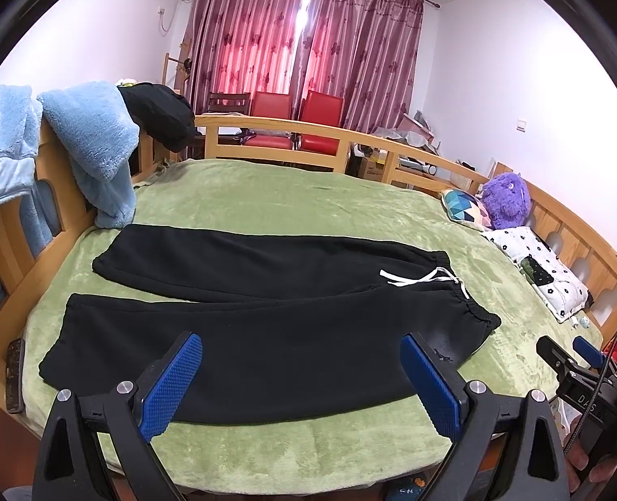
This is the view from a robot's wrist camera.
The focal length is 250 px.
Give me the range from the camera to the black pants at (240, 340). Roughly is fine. About 37 cm.
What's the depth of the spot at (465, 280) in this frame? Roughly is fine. About 66 cm.
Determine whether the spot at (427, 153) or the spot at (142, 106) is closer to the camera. The spot at (142, 106).
